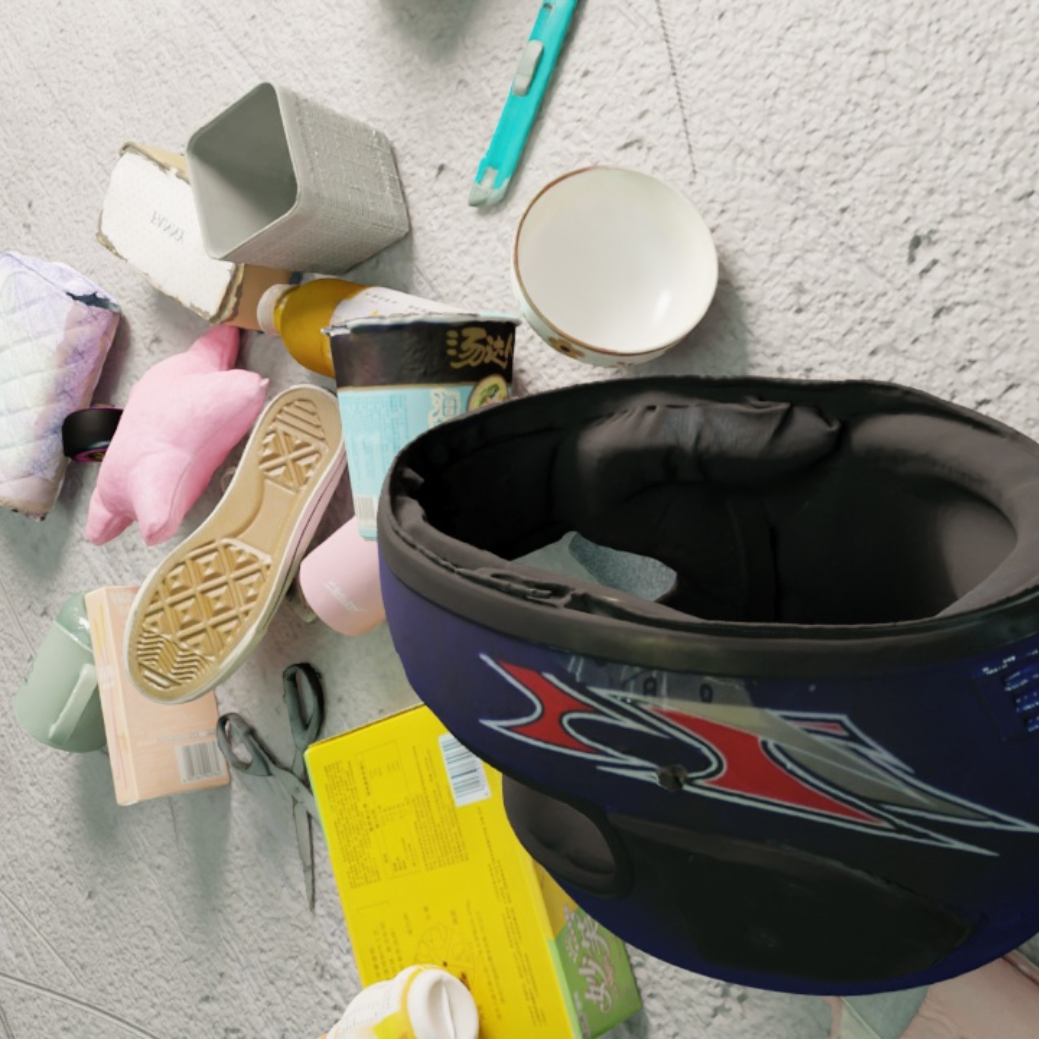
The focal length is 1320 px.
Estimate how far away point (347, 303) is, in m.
0.82
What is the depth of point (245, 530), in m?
0.87
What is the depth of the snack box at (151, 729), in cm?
97.8
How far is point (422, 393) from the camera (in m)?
0.67
